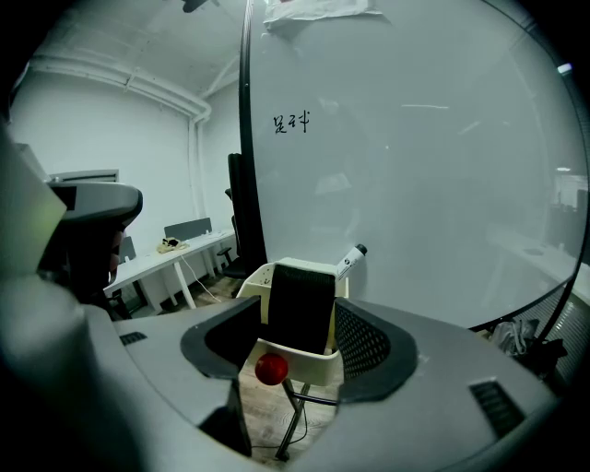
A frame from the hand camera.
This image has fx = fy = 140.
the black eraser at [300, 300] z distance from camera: 3.3 in.
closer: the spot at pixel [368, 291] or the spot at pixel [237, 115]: The spot at pixel [368, 291].
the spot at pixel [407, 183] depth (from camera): 4.9 in.
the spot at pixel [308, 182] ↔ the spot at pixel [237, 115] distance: 104.1 in.
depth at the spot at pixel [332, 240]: 6.6 in.
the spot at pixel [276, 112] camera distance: 5.8 in.
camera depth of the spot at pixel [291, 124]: 5.8 in.
